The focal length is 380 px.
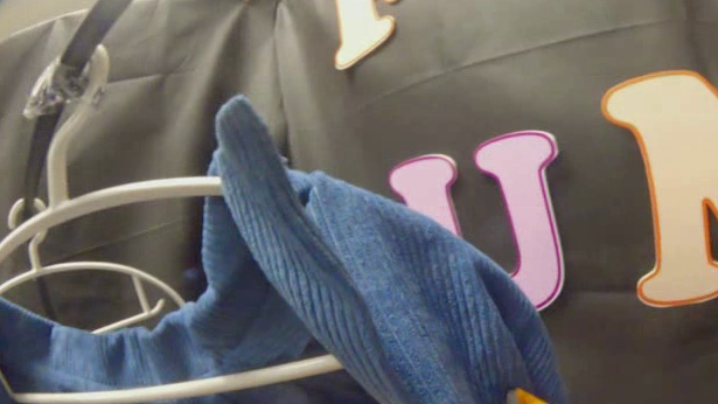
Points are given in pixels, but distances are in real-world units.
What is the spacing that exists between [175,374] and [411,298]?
12.9 centimetres

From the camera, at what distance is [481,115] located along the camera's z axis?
1.622ft

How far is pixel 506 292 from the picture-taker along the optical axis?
5.14 inches

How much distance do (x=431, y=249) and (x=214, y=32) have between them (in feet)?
3.384

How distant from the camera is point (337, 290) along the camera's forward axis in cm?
10.2

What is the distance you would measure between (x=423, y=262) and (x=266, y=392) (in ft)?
0.323

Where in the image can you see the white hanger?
(113, 281)

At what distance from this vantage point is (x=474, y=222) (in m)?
0.522

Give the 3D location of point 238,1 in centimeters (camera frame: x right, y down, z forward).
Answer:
(-42.4, -68.0, 93.8)

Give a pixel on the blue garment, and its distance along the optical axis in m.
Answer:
(359, 293), 0.105 m

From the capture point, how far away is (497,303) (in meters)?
0.130

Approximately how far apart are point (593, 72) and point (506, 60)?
129 mm

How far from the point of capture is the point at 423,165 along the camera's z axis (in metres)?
0.585

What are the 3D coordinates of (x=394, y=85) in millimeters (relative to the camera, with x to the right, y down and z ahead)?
(49, -230, 623)

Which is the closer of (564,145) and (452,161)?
(564,145)

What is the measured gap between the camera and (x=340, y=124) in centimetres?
74.2

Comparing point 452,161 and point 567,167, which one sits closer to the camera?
point 567,167

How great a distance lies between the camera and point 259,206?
0.349 ft

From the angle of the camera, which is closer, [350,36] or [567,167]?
[567,167]
